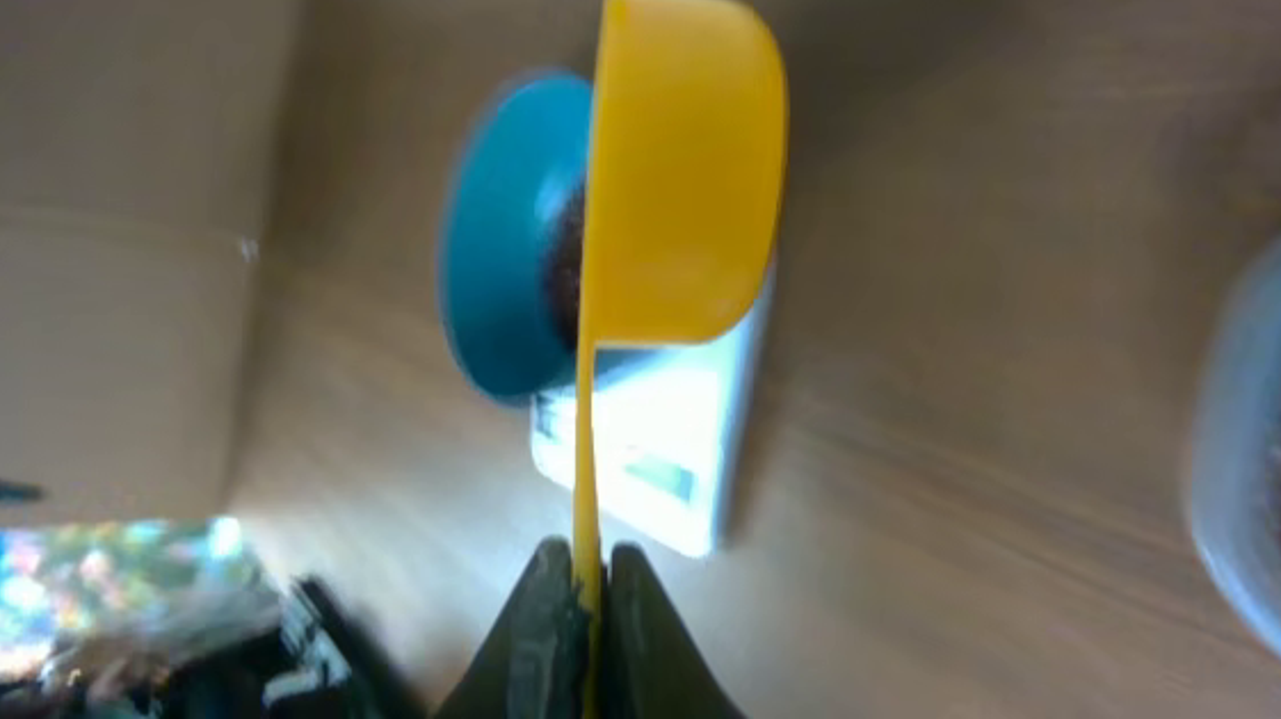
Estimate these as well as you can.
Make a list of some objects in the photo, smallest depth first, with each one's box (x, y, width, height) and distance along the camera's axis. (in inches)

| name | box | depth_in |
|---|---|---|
| white kitchen scale | [530, 274, 244, 283] | 15.6 |
| teal bowl | [438, 73, 153, 331] | 17.3 |

